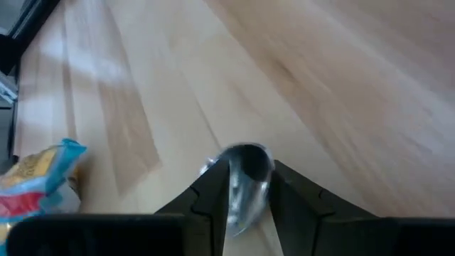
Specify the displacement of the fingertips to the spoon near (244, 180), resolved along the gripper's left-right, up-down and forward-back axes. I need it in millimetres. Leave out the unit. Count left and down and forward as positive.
+3, +4, -5
